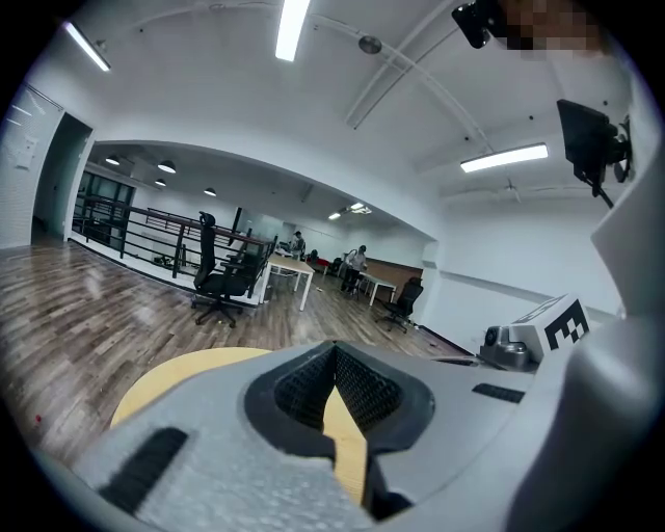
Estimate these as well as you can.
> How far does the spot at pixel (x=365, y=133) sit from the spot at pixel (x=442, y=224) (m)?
2.75 m
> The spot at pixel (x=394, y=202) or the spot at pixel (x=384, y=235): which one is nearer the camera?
the spot at pixel (x=394, y=202)
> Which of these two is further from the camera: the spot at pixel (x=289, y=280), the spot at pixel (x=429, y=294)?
the spot at pixel (x=289, y=280)
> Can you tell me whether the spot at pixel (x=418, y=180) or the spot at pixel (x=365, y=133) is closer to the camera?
the spot at pixel (x=365, y=133)
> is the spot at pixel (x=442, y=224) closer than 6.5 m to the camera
yep
